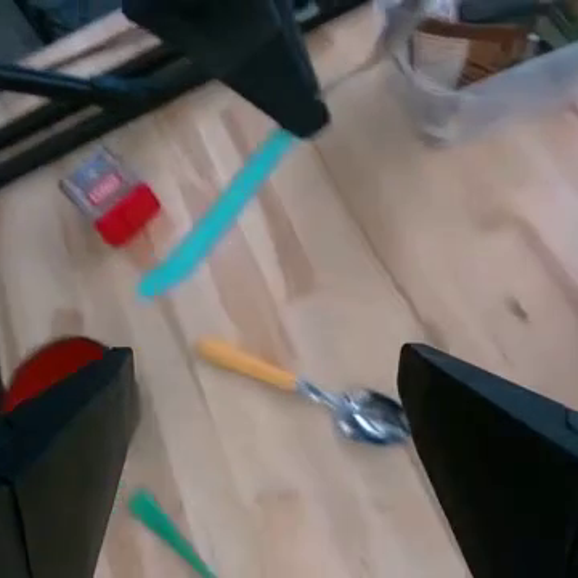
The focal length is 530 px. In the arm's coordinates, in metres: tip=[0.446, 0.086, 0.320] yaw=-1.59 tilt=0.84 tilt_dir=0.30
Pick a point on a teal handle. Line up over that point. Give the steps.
Teal handle: at (143, 506)
Where the gripper would land: (383, 481)
Error right in the image ≈ -0.191 m
Error up in the image ≈ -0.017 m
Image right, in the arm's axes = (cos(yaw), sin(yaw)) = (cos(-1.59), sin(-1.59)) = (-0.019, -1.000)
Image up, in the arm's axes = (-sin(yaw), cos(yaw)) = (1.000, -0.019)
Move = error right × image right + error up × image up = -0.191 × (-0.019, -1.000) + (-0.017) × (1.000, -0.019) = (-0.013, 0.191) m
New position = tip + move = (0.446, 0.086) + (-0.013, 0.191) = (0.433, 0.277) m
Distance to move = √((-0.013)² + 0.191²) = 0.191 m
Already lined up (within 0.02 m)? 0.191 ≥ 0.02, so no
